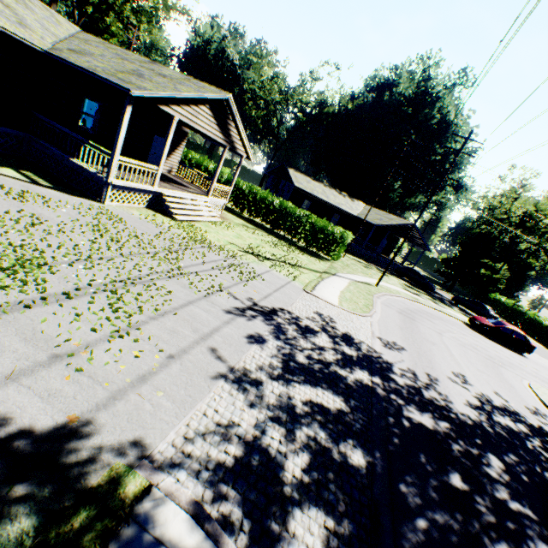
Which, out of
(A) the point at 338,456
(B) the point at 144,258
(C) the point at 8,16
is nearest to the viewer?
(A) the point at 338,456

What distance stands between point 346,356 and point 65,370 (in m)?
7.02

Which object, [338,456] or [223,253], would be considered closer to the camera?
[338,456]

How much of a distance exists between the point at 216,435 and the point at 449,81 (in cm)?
6147

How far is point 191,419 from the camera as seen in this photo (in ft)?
14.3

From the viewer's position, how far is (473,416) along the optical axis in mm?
8719

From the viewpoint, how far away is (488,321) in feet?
77.8

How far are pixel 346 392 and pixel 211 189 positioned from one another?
15.3m

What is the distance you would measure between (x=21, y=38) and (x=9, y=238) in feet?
27.8

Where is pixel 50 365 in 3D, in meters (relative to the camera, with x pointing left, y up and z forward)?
(3.40, -1.38, 4.16)

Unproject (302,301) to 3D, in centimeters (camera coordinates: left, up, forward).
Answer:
(-119, -115, 1136)

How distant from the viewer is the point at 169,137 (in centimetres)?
1274

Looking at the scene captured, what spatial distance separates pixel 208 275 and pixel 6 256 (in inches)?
202

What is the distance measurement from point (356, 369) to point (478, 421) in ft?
14.3

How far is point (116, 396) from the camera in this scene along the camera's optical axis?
4176mm

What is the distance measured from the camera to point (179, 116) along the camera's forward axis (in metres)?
12.7

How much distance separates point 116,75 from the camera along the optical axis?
1036cm

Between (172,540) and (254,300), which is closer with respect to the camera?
(172,540)

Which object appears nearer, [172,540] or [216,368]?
[172,540]

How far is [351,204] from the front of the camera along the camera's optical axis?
39781 mm

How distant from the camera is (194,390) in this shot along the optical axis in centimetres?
490

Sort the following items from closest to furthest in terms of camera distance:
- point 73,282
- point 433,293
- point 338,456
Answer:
point 338,456
point 73,282
point 433,293

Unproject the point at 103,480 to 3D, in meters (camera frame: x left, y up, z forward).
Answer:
(1.97, -2.38, 3.16)
